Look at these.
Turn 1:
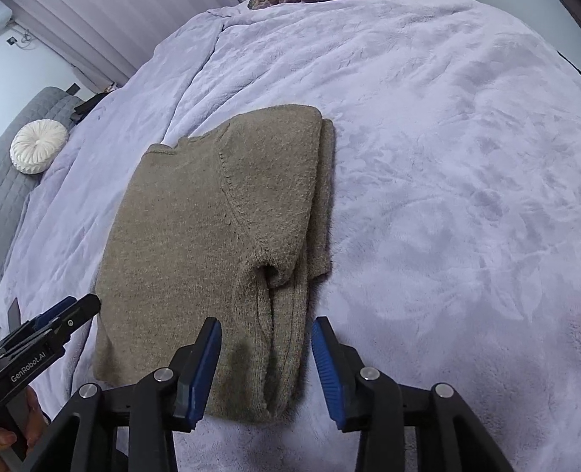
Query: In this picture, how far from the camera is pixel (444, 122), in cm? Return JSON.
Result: {"result_cm": 18.0}
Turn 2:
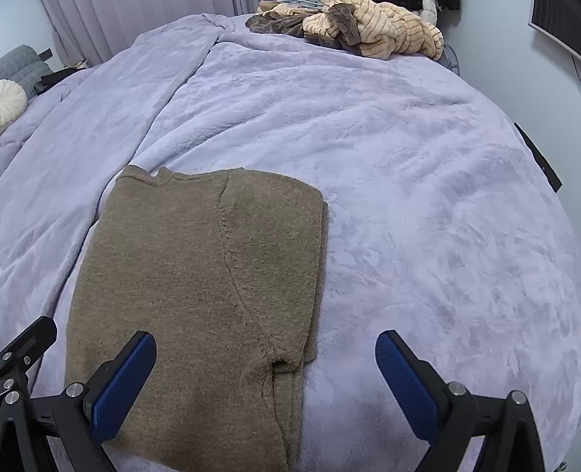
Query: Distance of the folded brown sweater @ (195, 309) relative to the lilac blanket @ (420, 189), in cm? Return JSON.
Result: {"result_cm": 26.9}
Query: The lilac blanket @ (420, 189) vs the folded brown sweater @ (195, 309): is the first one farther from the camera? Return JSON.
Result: {"result": true}
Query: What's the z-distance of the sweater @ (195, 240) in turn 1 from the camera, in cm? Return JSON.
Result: {"result_cm": 17.9}
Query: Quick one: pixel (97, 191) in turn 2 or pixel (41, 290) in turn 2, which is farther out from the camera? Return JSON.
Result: {"result": "pixel (97, 191) in turn 2"}
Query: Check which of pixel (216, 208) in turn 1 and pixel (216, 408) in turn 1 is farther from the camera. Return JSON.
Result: {"result": "pixel (216, 208) in turn 1"}
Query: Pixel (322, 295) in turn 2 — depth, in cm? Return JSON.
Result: {"result_cm": 20.5}
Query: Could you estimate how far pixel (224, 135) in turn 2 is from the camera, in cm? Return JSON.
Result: {"result_cm": 34.8}
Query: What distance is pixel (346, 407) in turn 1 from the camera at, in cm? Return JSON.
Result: {"result_cm": 6.3}
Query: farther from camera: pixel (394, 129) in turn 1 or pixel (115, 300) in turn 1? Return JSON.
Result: {"result": "pixel (394, 129) in turn 1"}
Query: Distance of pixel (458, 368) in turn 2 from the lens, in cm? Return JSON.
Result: {"result_cm": 15.9}
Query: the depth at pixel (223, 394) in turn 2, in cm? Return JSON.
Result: {"result_cm": 14.4}
